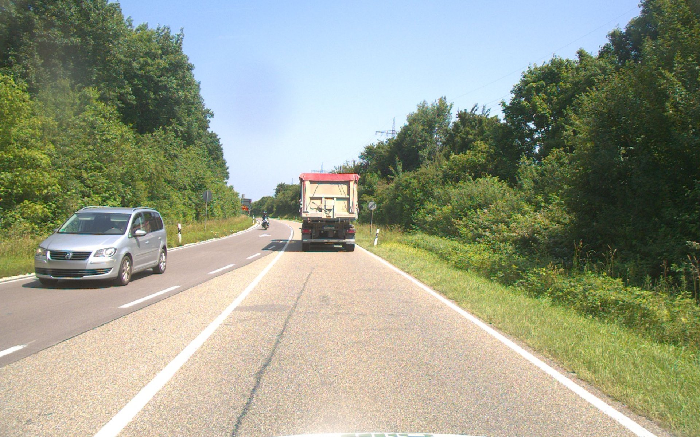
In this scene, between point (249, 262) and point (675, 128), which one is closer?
point (675, 128)

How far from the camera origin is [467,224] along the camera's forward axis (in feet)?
99.3

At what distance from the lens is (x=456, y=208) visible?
32926 mm

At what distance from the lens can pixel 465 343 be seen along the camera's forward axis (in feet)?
24.6

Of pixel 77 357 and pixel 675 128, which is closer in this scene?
pixel 77 357

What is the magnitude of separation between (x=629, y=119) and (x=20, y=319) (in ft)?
45.6

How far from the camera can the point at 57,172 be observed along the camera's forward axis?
2270cm

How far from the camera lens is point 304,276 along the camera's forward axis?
1559 cm

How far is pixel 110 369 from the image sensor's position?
604 cm

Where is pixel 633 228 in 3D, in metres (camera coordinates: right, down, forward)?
(6.97, 0.33, 14.77)

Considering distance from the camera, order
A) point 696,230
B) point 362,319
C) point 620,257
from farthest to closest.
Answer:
point 620,257
point 696,230
point 362,319

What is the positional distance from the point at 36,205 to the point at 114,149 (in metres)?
12.8

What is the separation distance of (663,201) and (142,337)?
12313 mm

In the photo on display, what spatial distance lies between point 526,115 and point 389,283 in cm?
3266

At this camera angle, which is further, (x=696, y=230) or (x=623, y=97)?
(x=623, y=97)

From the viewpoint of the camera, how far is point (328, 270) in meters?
17.7

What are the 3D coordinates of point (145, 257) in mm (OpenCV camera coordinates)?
(-4967, 959, 13917)

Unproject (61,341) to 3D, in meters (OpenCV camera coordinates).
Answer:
(-3.63, 1.49, 7.25)

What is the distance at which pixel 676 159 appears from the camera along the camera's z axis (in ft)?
44.6

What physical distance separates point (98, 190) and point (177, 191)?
20.1 meters

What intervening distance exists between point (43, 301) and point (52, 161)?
15835 mm

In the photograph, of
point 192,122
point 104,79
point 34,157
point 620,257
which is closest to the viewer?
point 620,257

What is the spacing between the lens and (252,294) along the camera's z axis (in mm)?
11785
